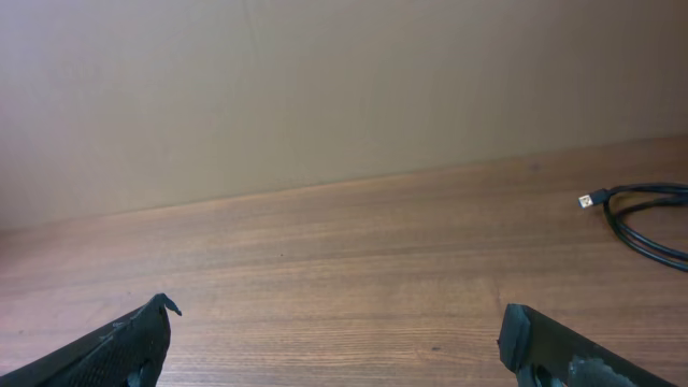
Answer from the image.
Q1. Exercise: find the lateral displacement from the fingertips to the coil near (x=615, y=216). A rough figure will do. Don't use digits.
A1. right thirty-one centimetres

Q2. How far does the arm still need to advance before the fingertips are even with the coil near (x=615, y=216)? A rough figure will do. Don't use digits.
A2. twenty-seven centimetres

